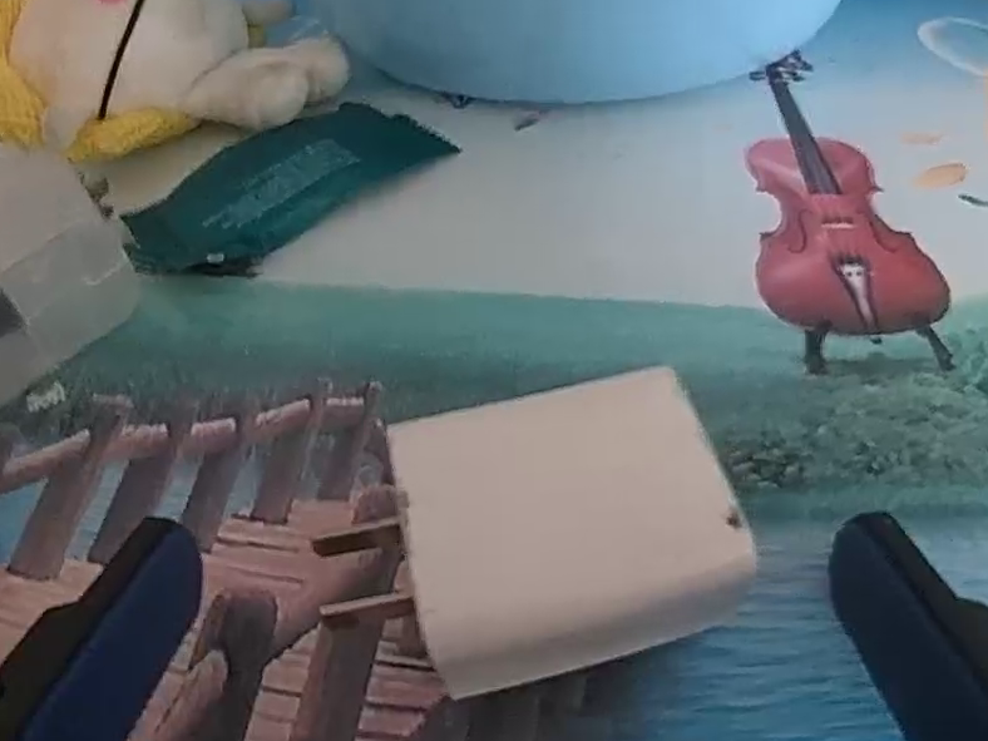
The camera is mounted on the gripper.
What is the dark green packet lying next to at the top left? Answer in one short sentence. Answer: It is lying next to a white and yellow plush toy.
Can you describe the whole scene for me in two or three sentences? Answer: A white plug-in charger with two prongs lies on a surface printed with a wooden walkway, water, grass and a red stringed instrument. Behind it are a dark green packet, part of a soft toy, a translucent container and the bottom of a light blue object. Two dark blue gripper fingers reach in from the lower left and right.
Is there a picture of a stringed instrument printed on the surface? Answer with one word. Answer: Yes
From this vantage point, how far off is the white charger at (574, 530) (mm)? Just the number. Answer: 97
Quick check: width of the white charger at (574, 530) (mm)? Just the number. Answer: 45
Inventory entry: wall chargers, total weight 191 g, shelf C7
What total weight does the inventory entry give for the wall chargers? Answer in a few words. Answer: 191 g
